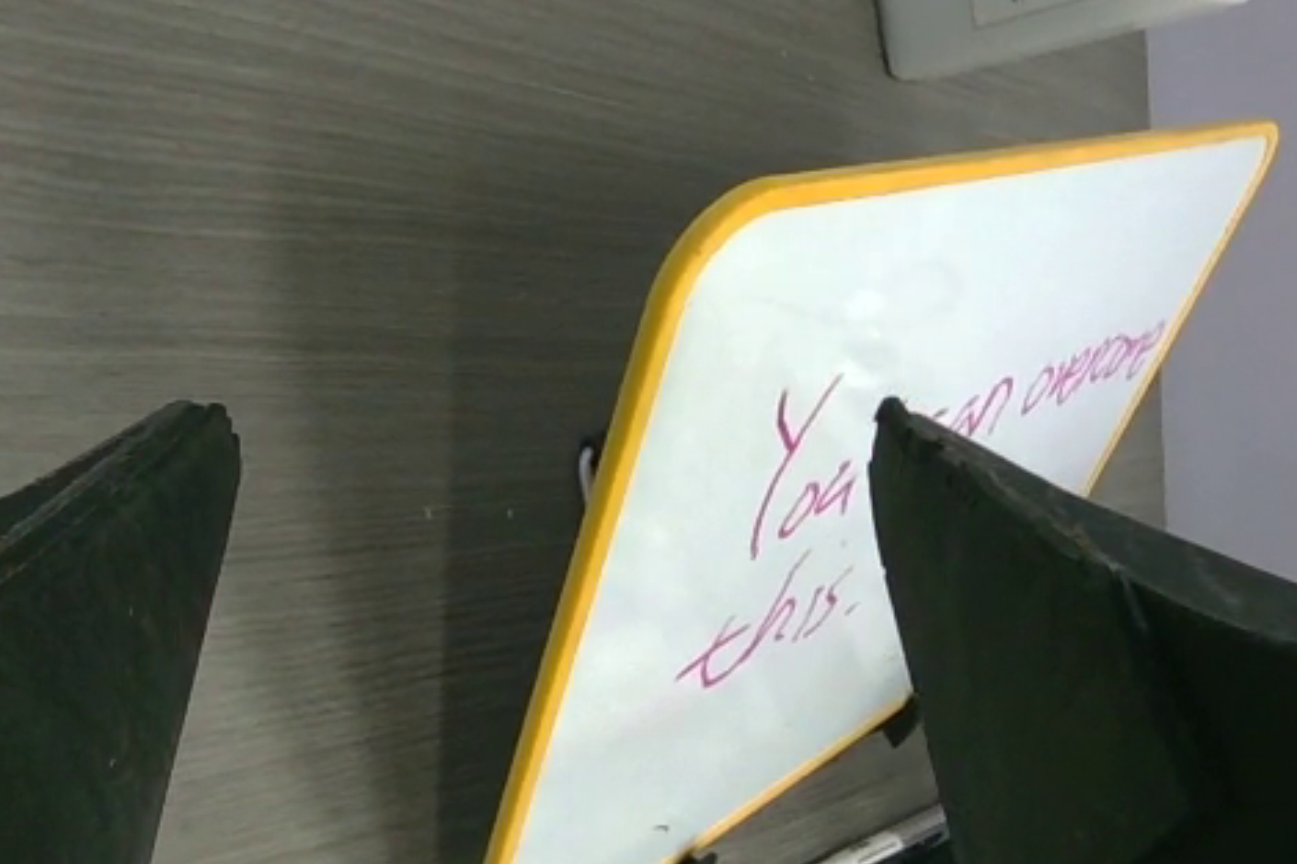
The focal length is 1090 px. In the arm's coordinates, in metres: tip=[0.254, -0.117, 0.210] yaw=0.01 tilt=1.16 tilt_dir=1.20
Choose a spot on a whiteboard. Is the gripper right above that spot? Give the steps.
Whiteboard: at (1011, 293)
Spot straight below the gripper: (93, 446)
Offset right in the image ≈ 0.211 m
Offset up in the image ≈ 0.045 m
Image right, in the arm's axes = (cos(yaw), sin(yaw)) = (cos(0.01), sin(0.01)) = (1.000, 0.010)
Image up, in the arm's axes = (-sin(yaw), cos(yaw)) = (-0.010, 1.000)
Move = offset right × image right + offset up × image up = 0.211 × (1.000, 0.010) + 0.045 × (-0.010, 1.000) = (0.211, 0.047) m
Target = tip + move = (0.254, -0.117) + (0.211, 0.047) = (0.465, -0.070) m
Length of the move = √(0.211² + 0.047²) = 0.216 m
Lined up (within 0.02 m)? 0.216 ≥ 0.02, so no
